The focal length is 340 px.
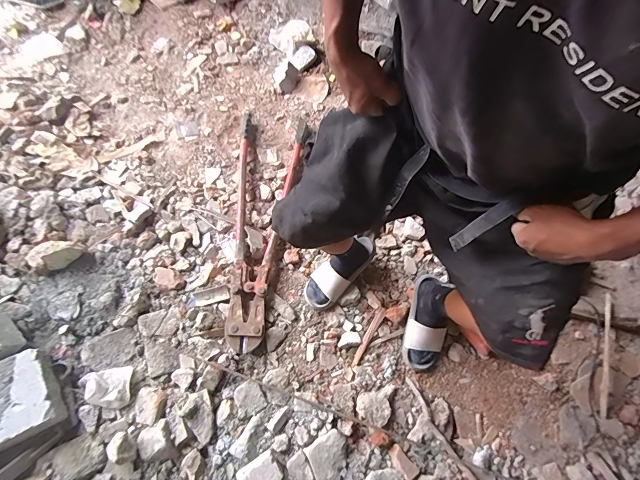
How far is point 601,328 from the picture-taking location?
1.017 meters

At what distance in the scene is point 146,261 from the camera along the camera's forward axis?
3.414 ft

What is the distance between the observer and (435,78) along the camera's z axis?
0.305 m

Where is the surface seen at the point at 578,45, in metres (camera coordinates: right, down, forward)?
(0.154, -0.116, 0.204)

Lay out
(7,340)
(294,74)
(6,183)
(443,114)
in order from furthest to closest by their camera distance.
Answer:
1. (294,74)
2. (6,183)
3. (7,340)
4. (443,114)

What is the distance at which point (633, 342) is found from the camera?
102.7 cm

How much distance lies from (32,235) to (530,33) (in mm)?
1305

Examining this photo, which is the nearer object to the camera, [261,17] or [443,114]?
[443,114]

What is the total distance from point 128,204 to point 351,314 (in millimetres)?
804

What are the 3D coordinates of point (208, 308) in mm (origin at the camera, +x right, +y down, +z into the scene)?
(-326, 201, 980)

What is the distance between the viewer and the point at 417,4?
0.829 ft

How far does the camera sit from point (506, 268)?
543 millimetres

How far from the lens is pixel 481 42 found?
0.780 ft

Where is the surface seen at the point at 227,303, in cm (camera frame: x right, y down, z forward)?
(-27.1, 18.8, 99.1)

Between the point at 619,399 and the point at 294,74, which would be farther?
the point at 294,74

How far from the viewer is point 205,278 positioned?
1028mm

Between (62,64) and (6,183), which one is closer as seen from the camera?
(6,183)

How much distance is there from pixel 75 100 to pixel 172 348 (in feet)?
3.463

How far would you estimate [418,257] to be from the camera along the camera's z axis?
44.02 inches

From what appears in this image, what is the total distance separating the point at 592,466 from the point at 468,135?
1.066 meters

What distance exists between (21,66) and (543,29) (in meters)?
1.914

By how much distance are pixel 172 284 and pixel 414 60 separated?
92.4cm

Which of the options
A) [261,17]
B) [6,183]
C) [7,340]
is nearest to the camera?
[7,340]
